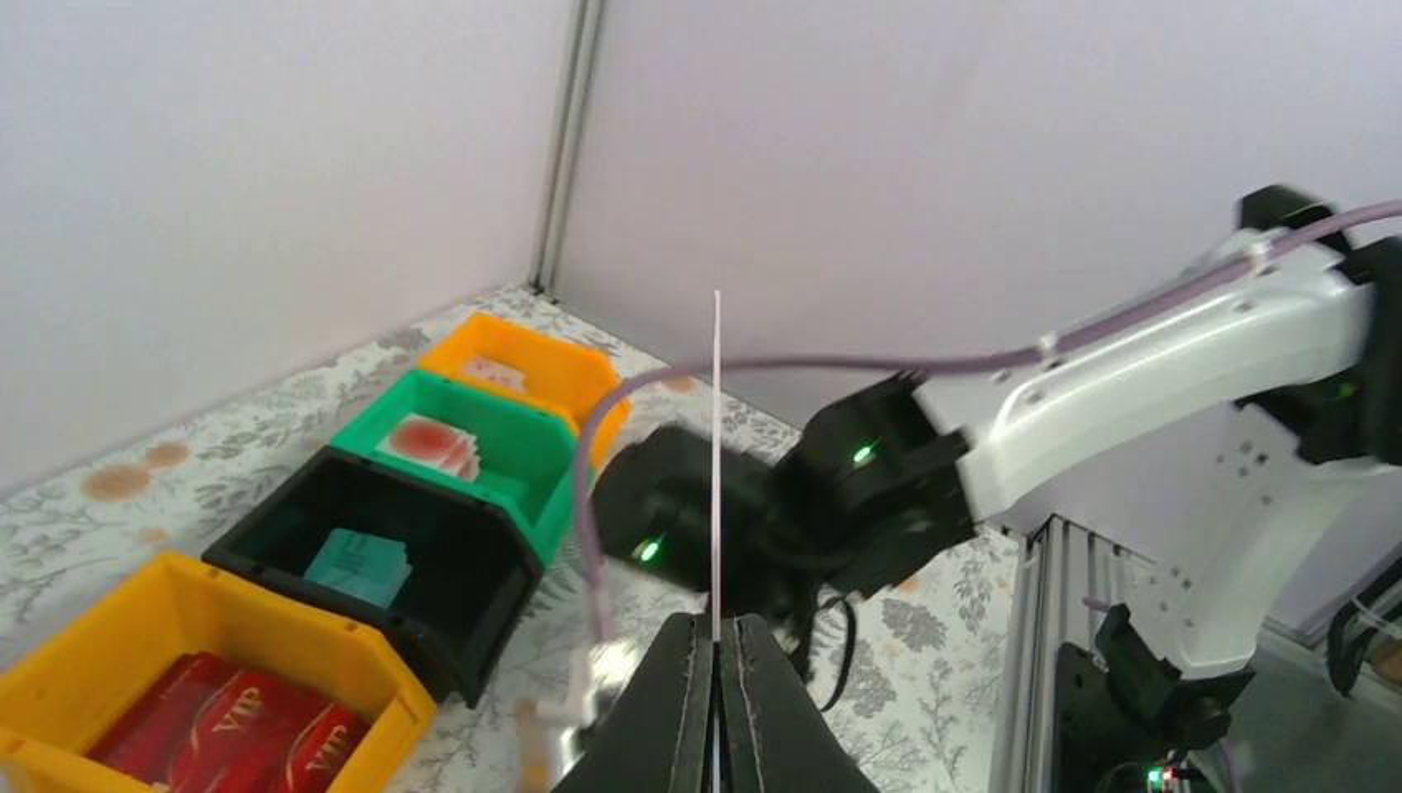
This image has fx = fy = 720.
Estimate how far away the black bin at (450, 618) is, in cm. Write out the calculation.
Physical size: about 18.3 cm
Edge pixels: (276, 489), (512, 630)
Size in the image = sqrt((512 - 276)^2 + (630 - 489)^2) = 275 px
Distance from the camera = focal length * physical size / size in the image = 720 * 18.3 / 275 = 47.9 cm
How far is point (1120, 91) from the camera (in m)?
0.65
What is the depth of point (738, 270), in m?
0.88
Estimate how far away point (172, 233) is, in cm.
52.6
